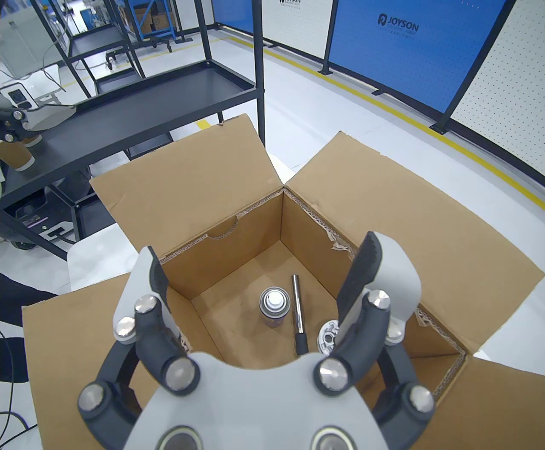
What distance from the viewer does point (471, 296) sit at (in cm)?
20.3

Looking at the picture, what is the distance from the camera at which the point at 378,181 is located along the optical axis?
0.275m

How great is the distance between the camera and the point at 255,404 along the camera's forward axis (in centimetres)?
5.1

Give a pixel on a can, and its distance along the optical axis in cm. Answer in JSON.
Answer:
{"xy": [272, 306], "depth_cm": 29.0}

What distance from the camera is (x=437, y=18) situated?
1297mm

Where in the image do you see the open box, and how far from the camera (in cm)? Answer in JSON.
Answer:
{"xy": [238, 251], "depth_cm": 36.2}

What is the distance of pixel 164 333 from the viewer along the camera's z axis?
0.229 ft

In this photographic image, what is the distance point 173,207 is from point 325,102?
2123mm

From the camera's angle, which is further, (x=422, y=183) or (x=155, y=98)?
(x=155, y=98)

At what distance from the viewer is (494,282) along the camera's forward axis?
199 millimetres

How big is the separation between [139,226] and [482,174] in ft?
6.995

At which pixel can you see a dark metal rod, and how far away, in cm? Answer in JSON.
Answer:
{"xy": [298, 313], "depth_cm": 35.0}

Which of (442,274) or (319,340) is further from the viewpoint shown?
(319,340)

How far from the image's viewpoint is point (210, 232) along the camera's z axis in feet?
0.950

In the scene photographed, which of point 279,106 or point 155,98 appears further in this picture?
point 279,106

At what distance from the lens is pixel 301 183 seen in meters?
0.319

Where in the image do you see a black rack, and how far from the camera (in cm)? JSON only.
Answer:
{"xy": [170, 98], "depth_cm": 60.5}

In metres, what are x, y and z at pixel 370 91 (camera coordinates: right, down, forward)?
(1.050, -1.370, 2.072)

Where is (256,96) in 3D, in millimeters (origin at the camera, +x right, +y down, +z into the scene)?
(-39, -380, 609)

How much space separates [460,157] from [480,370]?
198.0 centimetres

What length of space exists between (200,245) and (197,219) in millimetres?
37
